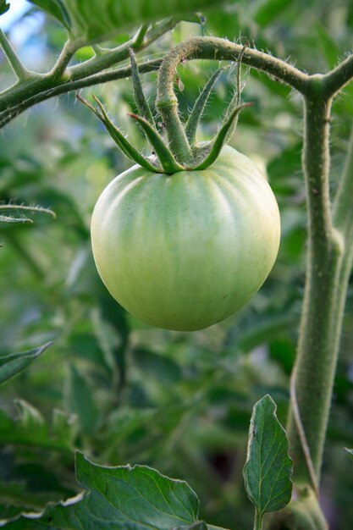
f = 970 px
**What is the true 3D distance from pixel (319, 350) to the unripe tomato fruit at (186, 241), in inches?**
~4.8 in

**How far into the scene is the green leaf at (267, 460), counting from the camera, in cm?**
~33.6 cm

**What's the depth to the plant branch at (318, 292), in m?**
~0.413 m

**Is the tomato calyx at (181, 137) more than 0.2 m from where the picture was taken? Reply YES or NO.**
YES

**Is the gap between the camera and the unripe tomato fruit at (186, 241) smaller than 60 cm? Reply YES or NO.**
YES

